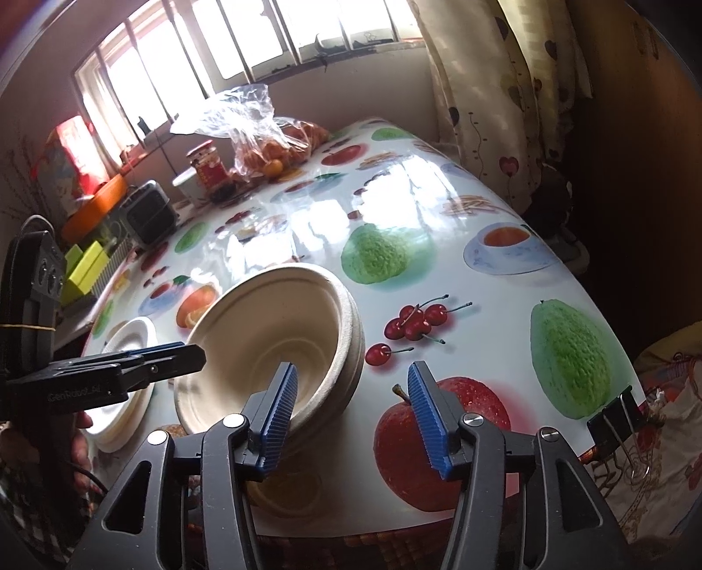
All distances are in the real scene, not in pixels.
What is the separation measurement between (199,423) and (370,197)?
0.308m

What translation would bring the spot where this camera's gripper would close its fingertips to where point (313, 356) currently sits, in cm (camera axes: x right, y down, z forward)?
(-2.7, 0.4, 5.3)

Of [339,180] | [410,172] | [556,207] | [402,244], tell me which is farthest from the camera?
[556,207]

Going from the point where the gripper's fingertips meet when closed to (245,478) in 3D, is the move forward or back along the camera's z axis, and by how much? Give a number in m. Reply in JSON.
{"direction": "back", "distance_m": 0.067}

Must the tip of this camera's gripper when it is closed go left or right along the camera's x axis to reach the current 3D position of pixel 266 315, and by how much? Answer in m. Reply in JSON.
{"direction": "left", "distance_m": 0.063}

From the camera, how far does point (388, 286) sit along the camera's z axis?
227 millimetres

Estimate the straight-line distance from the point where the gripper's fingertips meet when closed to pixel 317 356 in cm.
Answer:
5.6

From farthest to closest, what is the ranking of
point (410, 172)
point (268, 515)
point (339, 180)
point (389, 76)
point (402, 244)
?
1. point (389, 76)
2. point (339, 180)
3. point (410, 172)
4. point (402, 244)
5. point (268, 515)

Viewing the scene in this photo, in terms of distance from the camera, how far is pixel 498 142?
0.406 m

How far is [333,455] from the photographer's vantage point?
0.150 m

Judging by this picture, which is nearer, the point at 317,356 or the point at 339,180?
the point at 317,356

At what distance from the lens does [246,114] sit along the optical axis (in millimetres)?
471

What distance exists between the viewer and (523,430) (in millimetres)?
122

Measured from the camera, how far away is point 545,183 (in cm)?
47.7

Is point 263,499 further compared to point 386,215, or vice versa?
point 386,215

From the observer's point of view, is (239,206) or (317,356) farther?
(239,206)

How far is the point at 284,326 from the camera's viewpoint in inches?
7.56

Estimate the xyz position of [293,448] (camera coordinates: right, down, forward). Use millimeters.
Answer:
(-26, 69, 109)

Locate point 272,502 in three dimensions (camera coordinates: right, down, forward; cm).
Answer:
(-5.1, 13.5, 13.5)

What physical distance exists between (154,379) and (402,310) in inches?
7.20

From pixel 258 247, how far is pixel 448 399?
1.001 feet

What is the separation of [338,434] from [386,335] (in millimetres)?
79

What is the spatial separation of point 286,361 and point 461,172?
31.1cm

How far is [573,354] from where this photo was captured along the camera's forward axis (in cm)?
13.6

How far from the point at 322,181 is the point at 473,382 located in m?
0.377

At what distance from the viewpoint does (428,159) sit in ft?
1.143

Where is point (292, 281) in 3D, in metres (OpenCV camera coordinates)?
(-0.040, -0.012, 0.183)
